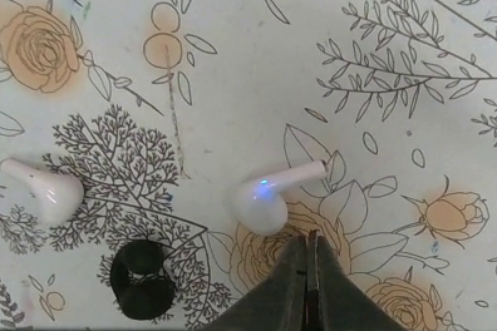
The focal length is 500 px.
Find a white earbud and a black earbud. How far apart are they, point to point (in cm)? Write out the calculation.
White earbud: at (257, 203), depth ≈ 15.0 cm
Black earbud: at (146, 297), depth ≈ 16.5 cm
Difference across the image ≈ 5.1 cm
Depth difference = 16.5 − 15.0 = 1.5 cm
Distance = √(difference across the image² + depth difference²) = √(5.1² + 1.5²) = 5.3 cm
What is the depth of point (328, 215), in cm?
16.1
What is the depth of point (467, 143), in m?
0.150
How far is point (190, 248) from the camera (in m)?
0.170
